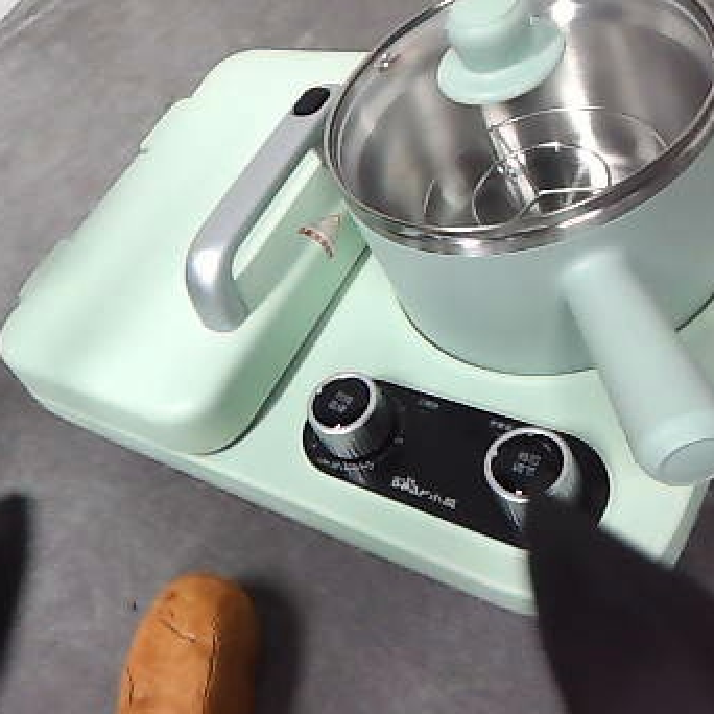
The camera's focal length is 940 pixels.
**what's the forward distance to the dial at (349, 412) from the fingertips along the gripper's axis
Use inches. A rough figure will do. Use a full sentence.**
Counting only the direction the gripper points, the dial at (349, 412) is ahead of the jaw tips by 10 inches.

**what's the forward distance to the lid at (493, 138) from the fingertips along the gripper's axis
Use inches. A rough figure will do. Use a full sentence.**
Counting only the direction the gripper points, the lid at (493, 138) is ahead of the jaw tips by 11 inches.

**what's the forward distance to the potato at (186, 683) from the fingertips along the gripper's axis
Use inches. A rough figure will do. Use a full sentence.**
Counting only the direction the gripper points, the potato at (186, 683) is ahead of the jaw tips by 8 inches.

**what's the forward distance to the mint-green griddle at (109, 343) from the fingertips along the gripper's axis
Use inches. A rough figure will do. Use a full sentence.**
Counting only the direction the gripper points, the mint-green griddle at (109, 343) is ahead of the jaw tips by 13 inches.

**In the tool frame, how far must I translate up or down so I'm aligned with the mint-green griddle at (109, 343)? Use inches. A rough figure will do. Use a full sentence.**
The up/down move of the end effector in its own frame that lines it up with the mint-green griddle at (109, 343) is 5 inches down.

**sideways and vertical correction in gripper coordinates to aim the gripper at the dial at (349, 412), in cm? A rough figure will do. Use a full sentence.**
The alignment correction needed for the dial at (349, 412) in the tool frame is 3 centimetres to the right and 12 centimetres down.

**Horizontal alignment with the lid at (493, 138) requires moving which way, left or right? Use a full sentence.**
Horizontally, the lid at (493, 138) is offset from the gripper to the right.

